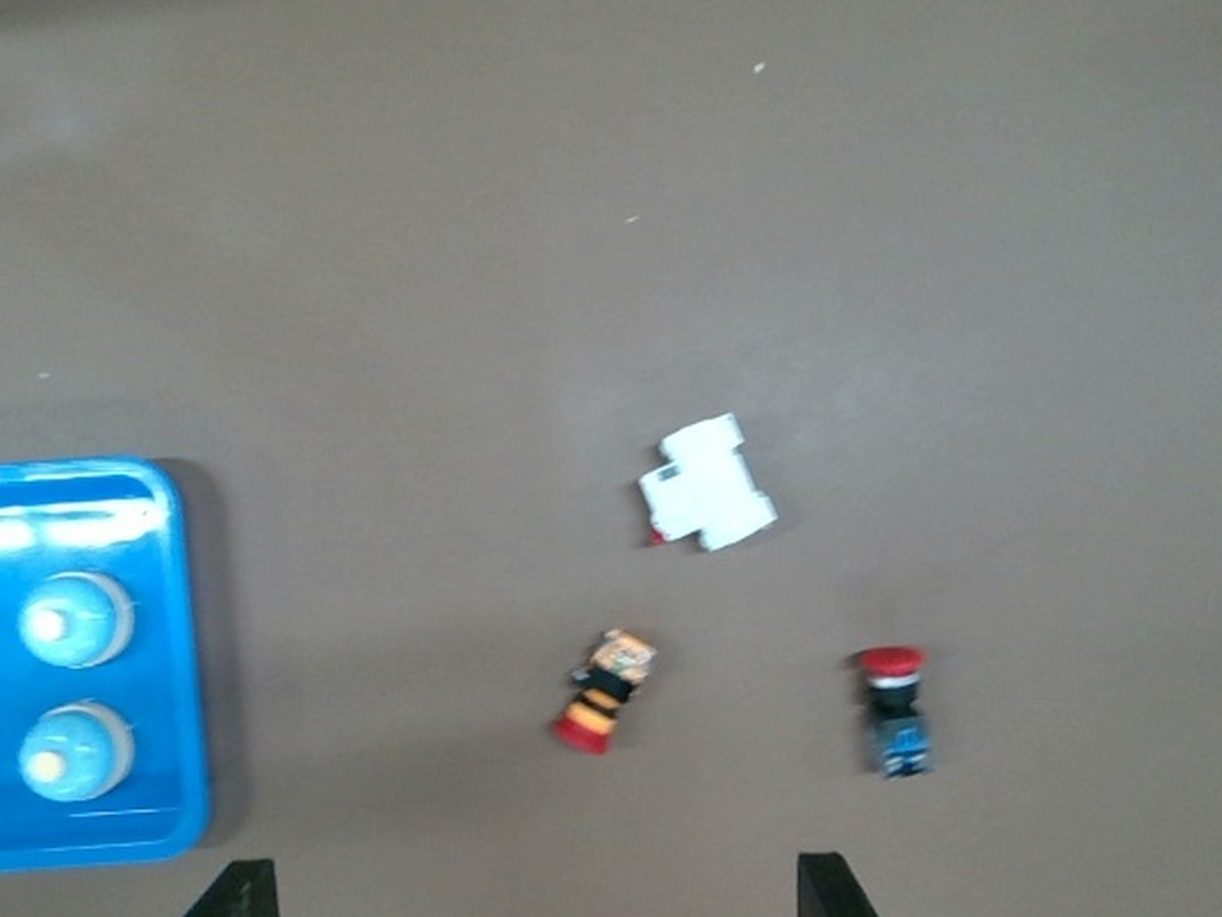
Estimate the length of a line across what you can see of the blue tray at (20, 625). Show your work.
Actual span ≈ 26.0 cm
Opposite edges: (9, 467), (37, 865)
Span in pixels = √((37 − 9)² + (865 − 467)²) = 399 px
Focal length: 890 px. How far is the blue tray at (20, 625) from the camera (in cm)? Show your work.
Distance from the camera = focal length × actual span ÷ span in pixels = 890 × 26.0 ÷ 399 = 58.0 cm
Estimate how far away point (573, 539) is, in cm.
58.5
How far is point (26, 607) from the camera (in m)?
0.556
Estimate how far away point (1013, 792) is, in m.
0.587
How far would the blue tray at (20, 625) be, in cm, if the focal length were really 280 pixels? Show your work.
Distance from the camera = focal length × actual span ÷ span in pixels = 280 × 26.0 ÷ 399 = 18.2 cm
